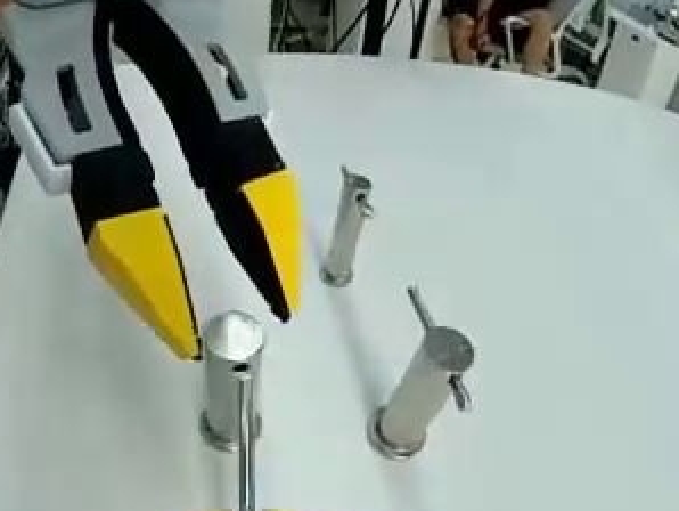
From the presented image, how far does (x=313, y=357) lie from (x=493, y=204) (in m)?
0.207

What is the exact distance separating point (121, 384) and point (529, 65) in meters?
2.295

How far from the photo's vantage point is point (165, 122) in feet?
1.216

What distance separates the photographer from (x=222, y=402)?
15.9cm

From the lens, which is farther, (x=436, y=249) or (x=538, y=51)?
(x=538, y=51)

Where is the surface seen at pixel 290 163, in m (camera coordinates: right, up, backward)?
(-0.034, 0.067, -0.349)

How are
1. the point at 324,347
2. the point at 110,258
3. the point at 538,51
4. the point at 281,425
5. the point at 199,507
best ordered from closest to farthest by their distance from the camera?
the point at 110,258 < the point at 199,507 < the point at 281,425 < the point at 324,347 < the point at 538,51

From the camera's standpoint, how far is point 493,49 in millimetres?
2079

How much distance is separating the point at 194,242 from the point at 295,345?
0.294 ft

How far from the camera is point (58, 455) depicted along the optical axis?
16.1 cm

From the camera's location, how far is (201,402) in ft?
0.642

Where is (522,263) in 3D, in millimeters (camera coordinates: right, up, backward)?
(126, -3, -313)

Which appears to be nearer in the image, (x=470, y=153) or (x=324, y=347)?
(x=324, y=347)

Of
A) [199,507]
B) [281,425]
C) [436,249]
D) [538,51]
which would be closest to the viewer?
[199,507]

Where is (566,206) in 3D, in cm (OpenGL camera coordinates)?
(19.9, 4.5, -38.7)

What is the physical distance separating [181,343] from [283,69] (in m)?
0.423

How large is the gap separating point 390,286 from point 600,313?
6.05 inches

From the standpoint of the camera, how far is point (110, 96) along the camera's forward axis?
0.442 ft

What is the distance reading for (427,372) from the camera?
160 millimetres

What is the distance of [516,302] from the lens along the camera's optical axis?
28.3cm

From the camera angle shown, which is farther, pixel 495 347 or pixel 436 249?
pixel 436 249

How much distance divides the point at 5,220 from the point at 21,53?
185 mm

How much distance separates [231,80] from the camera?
0.162m
